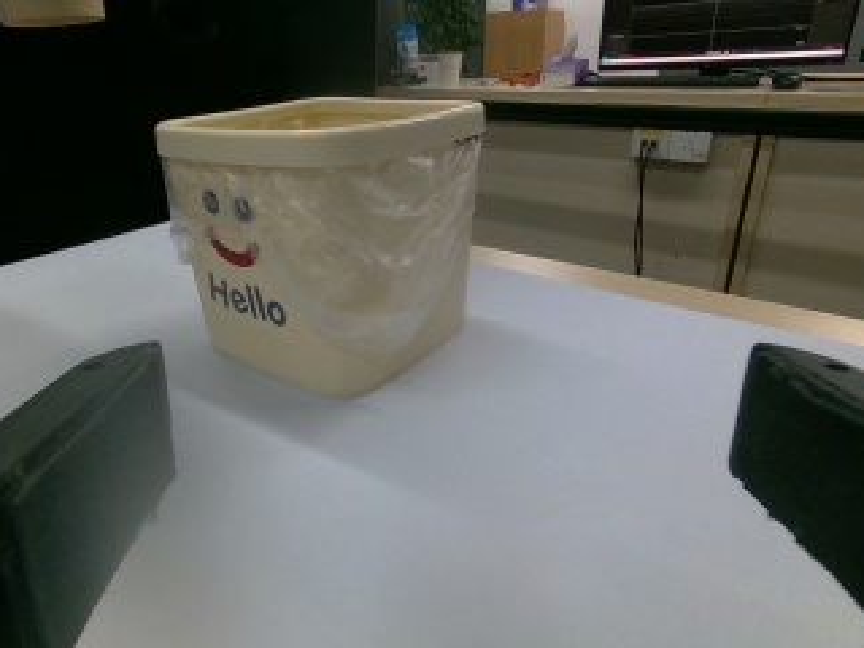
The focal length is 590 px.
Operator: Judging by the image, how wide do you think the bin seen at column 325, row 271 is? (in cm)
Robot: 18.1 centimetres.
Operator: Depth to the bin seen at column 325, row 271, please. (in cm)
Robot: 30.0 centimetres.
